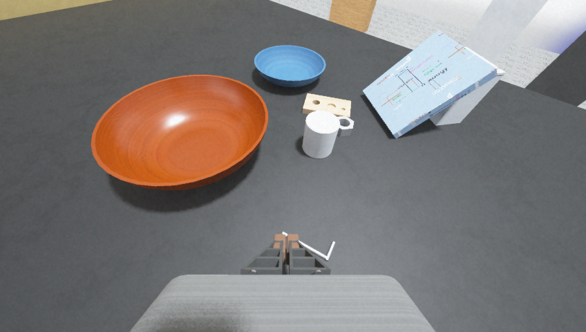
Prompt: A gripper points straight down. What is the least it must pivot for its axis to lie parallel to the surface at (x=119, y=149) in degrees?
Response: Around 34°

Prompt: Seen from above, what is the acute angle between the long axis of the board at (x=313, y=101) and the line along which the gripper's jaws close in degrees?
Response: Around 12°

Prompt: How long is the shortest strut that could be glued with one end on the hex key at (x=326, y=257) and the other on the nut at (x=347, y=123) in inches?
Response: Around 5.7 inches

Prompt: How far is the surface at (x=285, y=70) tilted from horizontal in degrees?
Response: Around 0°

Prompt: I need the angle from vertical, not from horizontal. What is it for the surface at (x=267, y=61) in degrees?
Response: Around 47°

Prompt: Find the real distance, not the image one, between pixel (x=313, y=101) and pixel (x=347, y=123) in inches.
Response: Around 2.7 inches

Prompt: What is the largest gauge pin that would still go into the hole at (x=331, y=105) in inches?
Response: Around 0.5 inches

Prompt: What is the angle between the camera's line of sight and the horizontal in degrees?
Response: Around 53°

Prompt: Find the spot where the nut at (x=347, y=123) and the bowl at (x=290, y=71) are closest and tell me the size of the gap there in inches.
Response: Around 3.1 inches

